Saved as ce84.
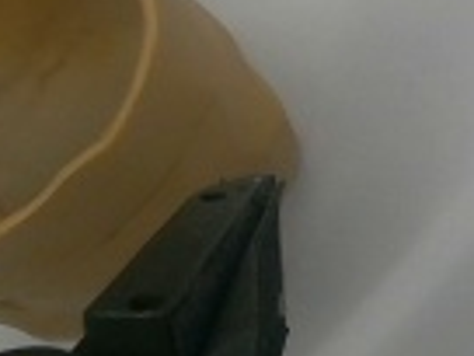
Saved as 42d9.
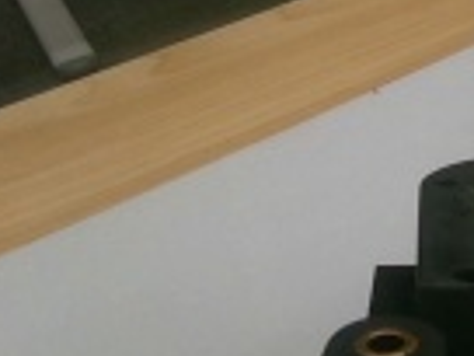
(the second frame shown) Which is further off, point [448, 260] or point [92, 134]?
Point [92, 134] sits farther back.

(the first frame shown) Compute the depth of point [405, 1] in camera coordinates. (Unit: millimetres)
I'd say 193 mm.

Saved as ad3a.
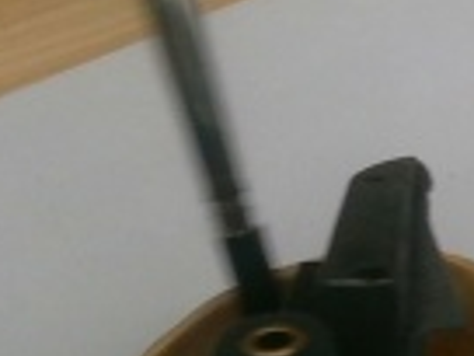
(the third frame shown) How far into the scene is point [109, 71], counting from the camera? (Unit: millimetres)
Roughly 267 mm.

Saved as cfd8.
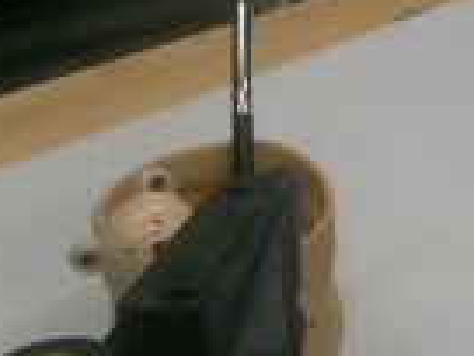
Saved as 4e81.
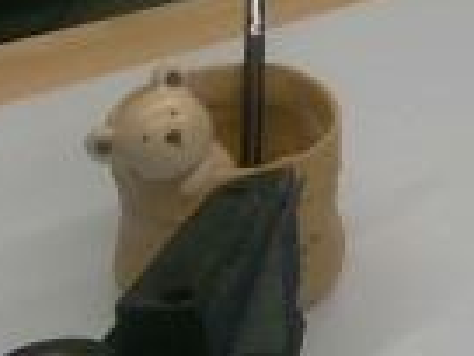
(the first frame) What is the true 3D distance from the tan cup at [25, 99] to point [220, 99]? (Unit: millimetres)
74 mm or so.

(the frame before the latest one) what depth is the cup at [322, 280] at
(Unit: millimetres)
Around 259 mm.

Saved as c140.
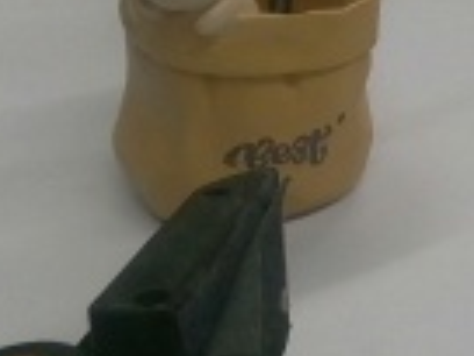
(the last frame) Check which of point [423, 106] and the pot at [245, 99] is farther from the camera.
The farther one is point [423, 106].

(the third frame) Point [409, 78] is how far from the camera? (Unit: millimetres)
I'd say 246 mm.

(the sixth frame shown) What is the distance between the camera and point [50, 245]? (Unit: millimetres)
256 mm, roughly.

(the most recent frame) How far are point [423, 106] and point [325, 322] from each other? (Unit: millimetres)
That's roughly 127 mm.

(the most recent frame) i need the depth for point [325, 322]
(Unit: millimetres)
Depth: 226 mm.

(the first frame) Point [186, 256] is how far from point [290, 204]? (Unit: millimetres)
Roughly 114 mm in a straight line.

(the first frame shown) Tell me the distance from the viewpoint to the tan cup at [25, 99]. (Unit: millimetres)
Estimated at 206 mm.

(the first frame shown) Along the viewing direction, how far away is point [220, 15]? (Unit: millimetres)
The camera is 212 mm from point [220, 15].

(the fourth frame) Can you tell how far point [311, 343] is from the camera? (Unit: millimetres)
Roughly 272 mm.

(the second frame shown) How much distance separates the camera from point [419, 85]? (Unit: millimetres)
About 341 mm from the camera.

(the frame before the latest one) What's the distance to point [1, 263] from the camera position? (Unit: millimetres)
Around 334 mm.

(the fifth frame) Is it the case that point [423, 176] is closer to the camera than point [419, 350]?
no

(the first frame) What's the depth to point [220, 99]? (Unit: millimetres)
About 150 mm.

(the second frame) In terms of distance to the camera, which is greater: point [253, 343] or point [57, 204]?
I'd go with point [57, 204].

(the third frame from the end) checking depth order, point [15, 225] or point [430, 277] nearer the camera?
Point [430, 277] is closest.

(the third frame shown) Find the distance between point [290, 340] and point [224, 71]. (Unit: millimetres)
approx 192 mm

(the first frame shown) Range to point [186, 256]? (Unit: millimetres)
Looks like 82 mm.

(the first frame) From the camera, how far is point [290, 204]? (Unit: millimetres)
Maybe 194 mm.

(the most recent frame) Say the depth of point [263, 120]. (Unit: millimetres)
About 229 mm.

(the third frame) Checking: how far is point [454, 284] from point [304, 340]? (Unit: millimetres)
Estimated: 52 mm.

